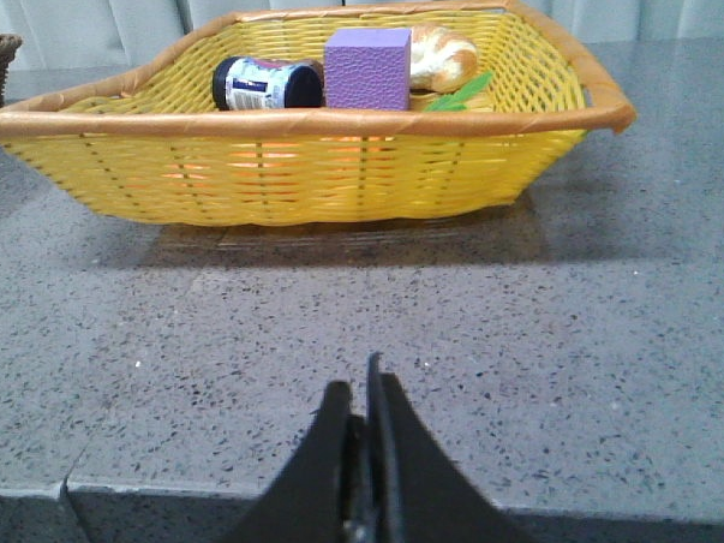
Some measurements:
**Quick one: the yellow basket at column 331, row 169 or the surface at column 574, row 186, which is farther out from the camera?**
The more distant is the surface at column 574, row 186.

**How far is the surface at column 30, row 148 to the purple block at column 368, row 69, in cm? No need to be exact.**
Best guess: 24 cm.

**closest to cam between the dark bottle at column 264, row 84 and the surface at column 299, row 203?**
The surface at column 299, row 203 sits closer.

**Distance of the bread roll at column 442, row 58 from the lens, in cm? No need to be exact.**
Close to 48 cm.

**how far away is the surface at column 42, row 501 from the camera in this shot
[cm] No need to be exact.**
Around 19 cm.

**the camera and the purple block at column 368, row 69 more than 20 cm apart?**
Yes

